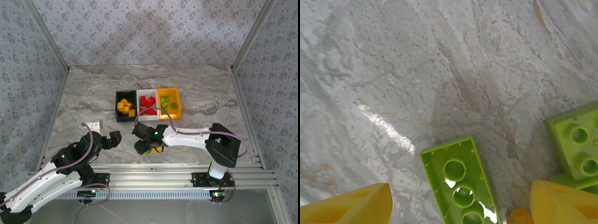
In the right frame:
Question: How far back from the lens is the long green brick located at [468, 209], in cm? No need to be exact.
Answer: Looks like 12 cm.

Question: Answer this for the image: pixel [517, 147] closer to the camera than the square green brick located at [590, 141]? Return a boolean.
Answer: False

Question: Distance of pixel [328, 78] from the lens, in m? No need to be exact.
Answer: I'd estimate 0.14 m.

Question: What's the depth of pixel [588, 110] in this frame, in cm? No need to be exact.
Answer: About 10 cm.

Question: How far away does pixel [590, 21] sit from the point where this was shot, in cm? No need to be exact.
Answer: It's 11 cm away.

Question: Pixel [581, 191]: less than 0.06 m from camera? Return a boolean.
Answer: False

